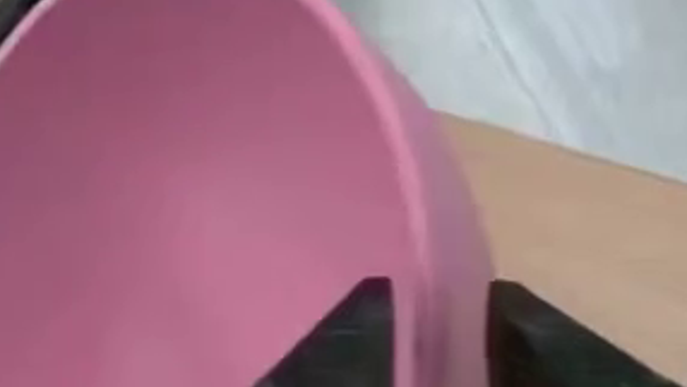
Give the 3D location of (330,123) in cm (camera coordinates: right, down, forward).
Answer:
(-0.3, -1.5, 16.3)

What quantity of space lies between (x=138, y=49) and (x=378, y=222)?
0.215 feet

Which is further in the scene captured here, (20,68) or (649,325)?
(649,325)

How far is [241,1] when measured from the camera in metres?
0.16

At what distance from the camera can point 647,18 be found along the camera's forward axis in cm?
45.3

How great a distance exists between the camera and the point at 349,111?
0.16m

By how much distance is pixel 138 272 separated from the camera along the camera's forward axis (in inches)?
7.76

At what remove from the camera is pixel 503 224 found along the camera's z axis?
269mm

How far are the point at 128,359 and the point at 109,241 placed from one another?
3.0 cm

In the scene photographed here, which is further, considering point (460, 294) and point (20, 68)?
point (20, 68)

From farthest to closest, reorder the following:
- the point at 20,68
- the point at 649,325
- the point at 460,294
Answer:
1. the point at 649,325
2. the point at 20,68
3. the point at 460,294

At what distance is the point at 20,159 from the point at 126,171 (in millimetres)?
24

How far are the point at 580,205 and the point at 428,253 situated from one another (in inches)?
6.81

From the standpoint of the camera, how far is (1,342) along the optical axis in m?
0.19

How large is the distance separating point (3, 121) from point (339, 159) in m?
0.08

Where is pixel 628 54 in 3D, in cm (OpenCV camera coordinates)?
(16.6, -8.1, 44.7)

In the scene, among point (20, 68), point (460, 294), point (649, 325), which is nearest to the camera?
point (460, 294)

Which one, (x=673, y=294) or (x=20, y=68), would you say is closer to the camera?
(x=20, y=68)

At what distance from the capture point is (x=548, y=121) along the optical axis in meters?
0.44

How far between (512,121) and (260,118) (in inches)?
11.60

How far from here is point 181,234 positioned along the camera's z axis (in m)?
0.20

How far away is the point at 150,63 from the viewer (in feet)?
0.57

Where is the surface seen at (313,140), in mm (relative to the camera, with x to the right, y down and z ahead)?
(-6, -11, 169)
